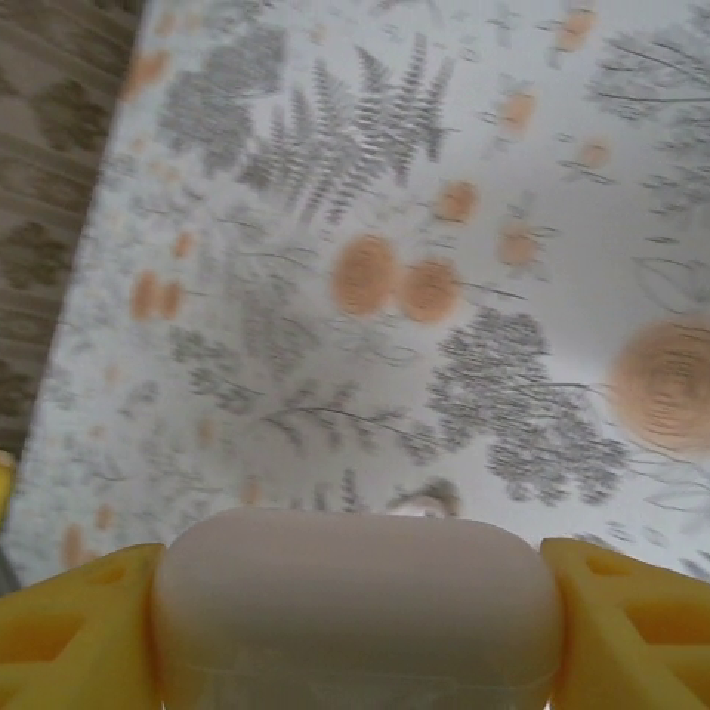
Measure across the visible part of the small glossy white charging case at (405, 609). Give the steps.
True size ≈ 4.9 cm
Opposite edges: (153, 609), (559, 609)
Size in the image = 559 - 153 = 406 px
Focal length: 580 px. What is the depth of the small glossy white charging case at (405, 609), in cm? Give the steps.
Depth = focal length * true size / size in the image = 580 * 4.9 / 406 = 7.0 cm
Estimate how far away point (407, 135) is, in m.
0.274
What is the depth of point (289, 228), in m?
0.323
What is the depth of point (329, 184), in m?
0.306
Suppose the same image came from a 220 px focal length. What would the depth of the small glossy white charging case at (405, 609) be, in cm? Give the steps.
Depth = focal length * true size / size in the image = 220 * 4.9 / 406 = 2.7 cm
